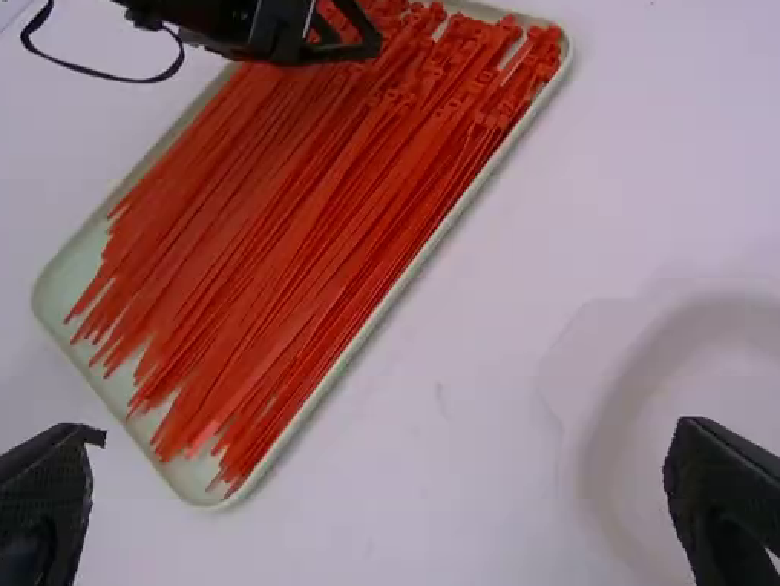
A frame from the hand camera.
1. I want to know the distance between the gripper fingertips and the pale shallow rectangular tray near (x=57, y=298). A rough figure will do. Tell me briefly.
435 millimeters, roughly.
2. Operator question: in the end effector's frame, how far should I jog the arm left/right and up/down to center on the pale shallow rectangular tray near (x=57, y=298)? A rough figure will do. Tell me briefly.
You'd move 246 millimeters left and 168 millimeters down.
